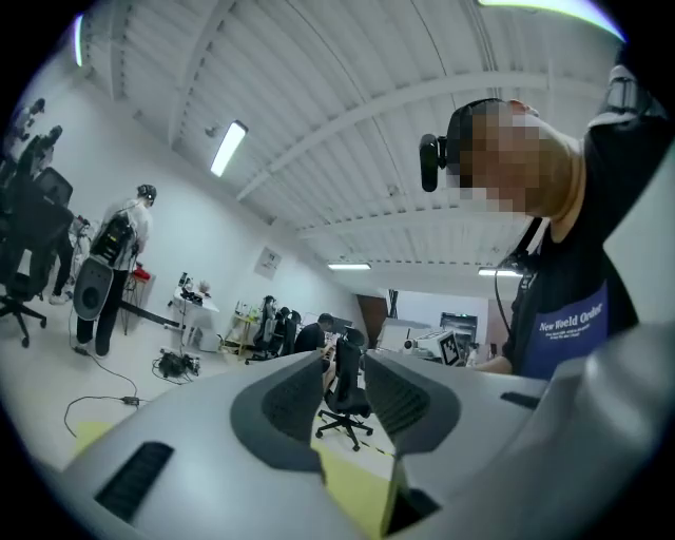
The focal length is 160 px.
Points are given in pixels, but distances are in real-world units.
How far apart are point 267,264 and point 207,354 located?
207.8 cm

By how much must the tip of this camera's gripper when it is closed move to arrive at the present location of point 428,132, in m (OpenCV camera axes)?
(0.829, -1.373, 1.001)

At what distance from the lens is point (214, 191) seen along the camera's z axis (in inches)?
95.36

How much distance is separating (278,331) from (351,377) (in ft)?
5.654

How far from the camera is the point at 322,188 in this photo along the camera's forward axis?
2262mm

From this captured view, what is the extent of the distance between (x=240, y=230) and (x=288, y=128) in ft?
7.194

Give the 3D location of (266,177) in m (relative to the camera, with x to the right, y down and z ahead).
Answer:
(-1.112, -1.396, 2.059)

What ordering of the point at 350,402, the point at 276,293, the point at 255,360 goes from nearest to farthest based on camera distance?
the point at 350,402 < the point at 255,360 < the point at 276,293

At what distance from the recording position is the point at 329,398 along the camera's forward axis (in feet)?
4.336

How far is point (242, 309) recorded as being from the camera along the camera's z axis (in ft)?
9.067

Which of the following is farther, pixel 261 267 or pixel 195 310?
pixel 261 267

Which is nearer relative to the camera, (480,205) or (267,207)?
(480,205)

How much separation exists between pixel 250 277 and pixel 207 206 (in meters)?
1.648

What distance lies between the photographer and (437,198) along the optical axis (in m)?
1.782

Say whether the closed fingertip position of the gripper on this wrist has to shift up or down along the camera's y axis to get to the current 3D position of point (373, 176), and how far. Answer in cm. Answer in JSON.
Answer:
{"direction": "up", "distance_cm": 125.0}

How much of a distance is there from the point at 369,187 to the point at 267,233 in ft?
7.888

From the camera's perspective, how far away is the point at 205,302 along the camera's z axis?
184.3 centimetres

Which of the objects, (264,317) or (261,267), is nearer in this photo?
(264,317)

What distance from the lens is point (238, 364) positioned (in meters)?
2.081

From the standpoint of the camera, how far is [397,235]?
9.059ft

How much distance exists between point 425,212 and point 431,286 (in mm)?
2107

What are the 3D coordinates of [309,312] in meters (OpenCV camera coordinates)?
(-0.834, 1.131, 4.153)

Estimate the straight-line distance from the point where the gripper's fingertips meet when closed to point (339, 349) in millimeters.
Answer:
1646

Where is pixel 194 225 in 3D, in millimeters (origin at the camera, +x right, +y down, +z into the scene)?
(-2615, -819, 2203)

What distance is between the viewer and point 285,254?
3.631 metres

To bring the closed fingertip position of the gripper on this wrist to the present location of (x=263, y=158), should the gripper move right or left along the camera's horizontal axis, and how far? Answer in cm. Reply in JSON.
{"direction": "left", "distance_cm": 115.8}

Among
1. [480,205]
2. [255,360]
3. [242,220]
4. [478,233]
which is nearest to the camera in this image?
[480,205]
